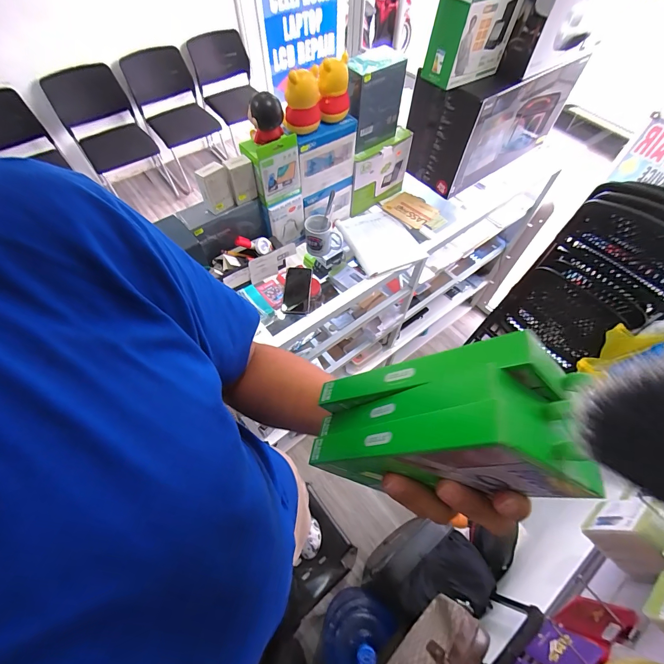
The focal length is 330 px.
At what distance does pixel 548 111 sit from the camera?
1.184 metres

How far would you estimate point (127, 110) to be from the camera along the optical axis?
2.101 metres

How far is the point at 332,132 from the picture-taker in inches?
32.35

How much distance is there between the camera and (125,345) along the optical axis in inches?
7.36

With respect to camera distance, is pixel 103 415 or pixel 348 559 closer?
pixel 103 415

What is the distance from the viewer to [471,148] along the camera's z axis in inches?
41.02

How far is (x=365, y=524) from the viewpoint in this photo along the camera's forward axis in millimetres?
1553

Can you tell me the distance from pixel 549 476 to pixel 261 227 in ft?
2.998

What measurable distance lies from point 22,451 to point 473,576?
1209 millimetres

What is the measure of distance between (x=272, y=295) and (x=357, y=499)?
1.091 m

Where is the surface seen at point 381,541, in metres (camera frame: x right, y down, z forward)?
(0.225, 0.955, 1.501)

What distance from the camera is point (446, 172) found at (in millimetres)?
1098

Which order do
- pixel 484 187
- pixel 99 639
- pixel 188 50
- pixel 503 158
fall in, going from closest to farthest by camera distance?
pixel 99 639
pixel 503 158
pixel 484 187
pixel 188 50

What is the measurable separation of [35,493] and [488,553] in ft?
4.143

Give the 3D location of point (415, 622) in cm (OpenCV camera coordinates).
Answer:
(22.8, 79.1, 89.6)

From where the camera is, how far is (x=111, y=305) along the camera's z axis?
190mm

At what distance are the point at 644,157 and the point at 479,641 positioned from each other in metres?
1.587

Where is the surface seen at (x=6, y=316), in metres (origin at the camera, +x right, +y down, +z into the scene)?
(-0.149, -0.007, 0.151)

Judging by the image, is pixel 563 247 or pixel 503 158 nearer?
pixel 503 158

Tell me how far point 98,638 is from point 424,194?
1.423 m

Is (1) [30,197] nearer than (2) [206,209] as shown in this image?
Yes

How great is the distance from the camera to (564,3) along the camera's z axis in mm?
815

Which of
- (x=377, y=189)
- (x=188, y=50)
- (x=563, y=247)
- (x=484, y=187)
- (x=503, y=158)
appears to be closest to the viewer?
(x=377, y=189)
